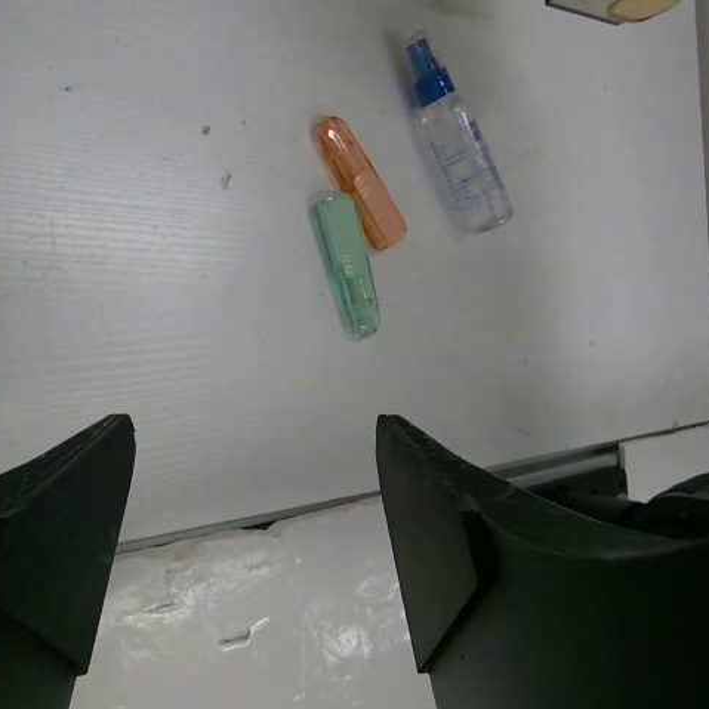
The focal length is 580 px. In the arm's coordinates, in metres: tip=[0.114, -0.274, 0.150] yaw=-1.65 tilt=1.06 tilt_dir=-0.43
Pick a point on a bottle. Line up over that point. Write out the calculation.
Bottle: pixel (452, 141)
Spot straight below the gripper: (101, 416)
Gap right in the picture: about 0.214 m
Gap up in the picture: about 0.173 m
Picture right, in the arm's axes = (cos(yaw), sin(yaw)) = (cos(-1.65), sin(-1.65)) = (-0.079, -0.997)
Picture up, in the arm's axes = (-sin(yaw), cos(yaw)) = (0.997, -0.079)
Move = gap right * picture right + gap up * picture up = 0.214 * (-0.079, -0.997) + 0.173 * (0.997, -0.079) = (0.156, -0.227) m
Goal = tip + move = (0.114, -0.274) + (0.156, -0.227) = (0.270, -0.501) m
Distance to move = sqrt(0.156^2 + (-0.227)^2) = 0.275 m
Already lined up (within 0.02 m)? 0.275 >= 0.02, so no
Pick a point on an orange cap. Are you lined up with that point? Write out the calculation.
Orange cap: pixel (355, 178)
Spot straight below the gripper: (101, 416)
Gap right in the picture: about 0.143 m
Gap up in the picture: about 0.138 m
Picture right, in the arm's axes = (cos(yaw), sin(yaw)) = (cos(-1.65), sin(-1.65)) = (-0.079, -0.997)
Picture up, in the arm's axes = (-sin(yaw), cos(yaw)) = (0.997, -0.079)
Move = gap right * picture right + gap up * picture up = 0.143 * (-0.079, -0.997) + 0.138 * (0.997, -0.079) = (0.126, -0.153) m
Goal = tip + move = (0.114, -0.274) + (0.126, -0.153) = (0.240, -0.427) m
Distance to move = sqrt(0.126^2 + (-0.153)^2) = 0.198 m
Lined up (within 0.02 m)? 0.198 >= 0.02, so no
